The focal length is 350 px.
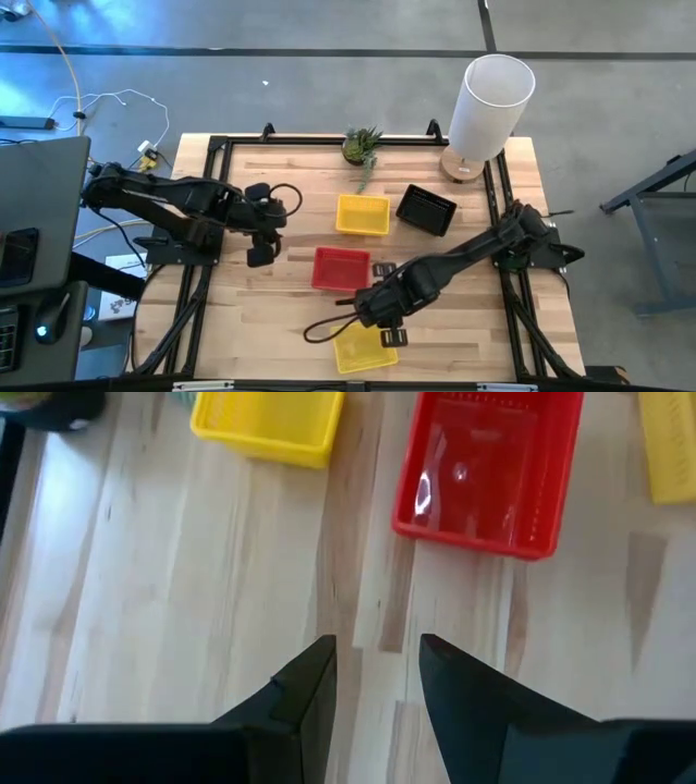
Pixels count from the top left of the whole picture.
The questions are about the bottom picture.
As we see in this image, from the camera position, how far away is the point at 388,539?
324mm

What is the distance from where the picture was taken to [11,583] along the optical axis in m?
0.35

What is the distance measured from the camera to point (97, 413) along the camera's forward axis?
351 mm

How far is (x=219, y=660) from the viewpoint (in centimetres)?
32.4

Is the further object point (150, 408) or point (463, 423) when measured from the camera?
point (150, 408)

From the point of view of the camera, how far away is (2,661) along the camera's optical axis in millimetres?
338

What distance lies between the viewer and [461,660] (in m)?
0.09

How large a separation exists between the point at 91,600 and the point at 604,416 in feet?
1.70

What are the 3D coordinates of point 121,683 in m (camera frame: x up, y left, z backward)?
(-0.086, 0.216, -0.328)

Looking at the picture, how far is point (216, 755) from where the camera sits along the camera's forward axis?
3.6cm

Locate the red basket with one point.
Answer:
(491, 468)

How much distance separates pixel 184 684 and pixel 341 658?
0.15 meters

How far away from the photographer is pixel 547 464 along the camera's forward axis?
278 mm

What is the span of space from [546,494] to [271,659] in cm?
26.6

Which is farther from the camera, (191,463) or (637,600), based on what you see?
(191,463)

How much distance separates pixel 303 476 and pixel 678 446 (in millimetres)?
309

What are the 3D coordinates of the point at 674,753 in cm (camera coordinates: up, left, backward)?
(-1.7, -3.3, -3.6)
